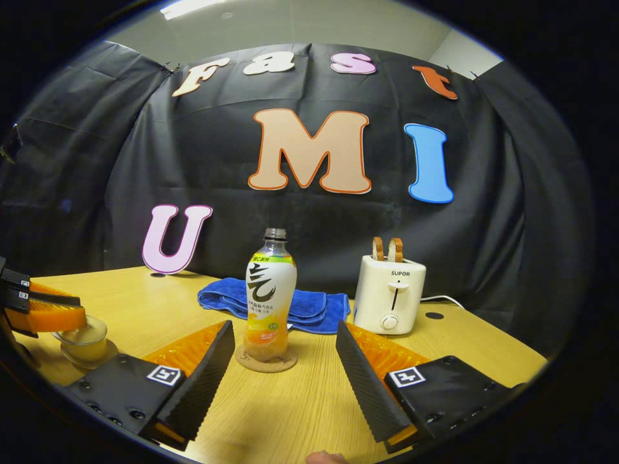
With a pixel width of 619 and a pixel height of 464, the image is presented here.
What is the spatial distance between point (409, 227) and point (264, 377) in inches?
17.85

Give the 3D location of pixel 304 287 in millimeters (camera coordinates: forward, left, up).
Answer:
(510, 12, -160)

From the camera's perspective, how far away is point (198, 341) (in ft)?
0.303

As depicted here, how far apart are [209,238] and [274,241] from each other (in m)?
0.412

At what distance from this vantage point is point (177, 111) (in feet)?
1.750

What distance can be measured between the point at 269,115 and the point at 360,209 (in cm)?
37.8

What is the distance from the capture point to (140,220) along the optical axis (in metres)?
0.535

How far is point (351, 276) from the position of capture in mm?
490

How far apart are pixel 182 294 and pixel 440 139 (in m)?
0.791

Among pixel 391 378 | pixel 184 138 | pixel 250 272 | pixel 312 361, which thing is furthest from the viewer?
pixel 184 138

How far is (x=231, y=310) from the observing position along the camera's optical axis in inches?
12.59

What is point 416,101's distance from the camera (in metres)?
0.431

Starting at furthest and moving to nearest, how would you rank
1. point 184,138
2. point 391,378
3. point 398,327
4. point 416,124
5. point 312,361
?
1. point 184,138
2. point 416,124
3. point 398,327
4. point 312,361
5. point 391,378

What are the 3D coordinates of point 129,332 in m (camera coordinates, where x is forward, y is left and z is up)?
(0.174, 0.255, -0.166)

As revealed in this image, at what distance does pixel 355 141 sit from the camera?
1.501 ft

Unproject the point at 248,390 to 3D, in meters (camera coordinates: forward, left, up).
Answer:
(0.141, 0.056, -0.181)

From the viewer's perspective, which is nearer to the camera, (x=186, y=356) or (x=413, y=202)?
(x=186, y=356)

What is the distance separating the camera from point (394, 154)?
0.451 meters

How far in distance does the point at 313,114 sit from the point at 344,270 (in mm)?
470

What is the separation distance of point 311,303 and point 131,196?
2.354 ft

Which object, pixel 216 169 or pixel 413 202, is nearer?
pixel 413 202

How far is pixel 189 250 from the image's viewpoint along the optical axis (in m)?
0.500
